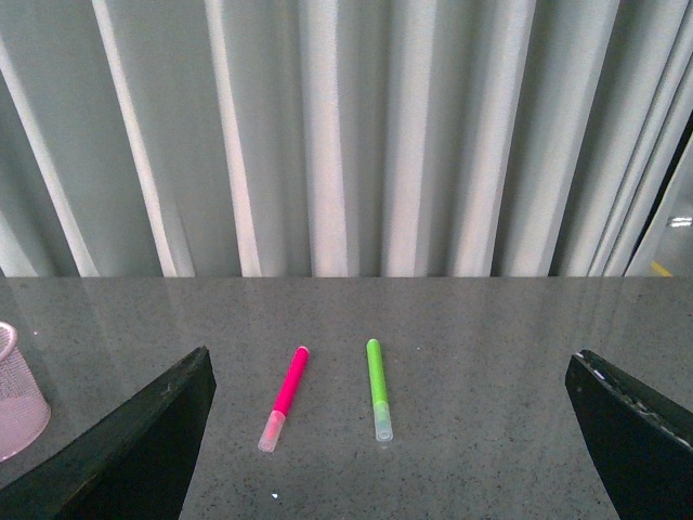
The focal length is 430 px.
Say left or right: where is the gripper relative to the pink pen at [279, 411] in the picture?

Right.

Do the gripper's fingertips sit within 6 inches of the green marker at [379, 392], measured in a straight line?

No.

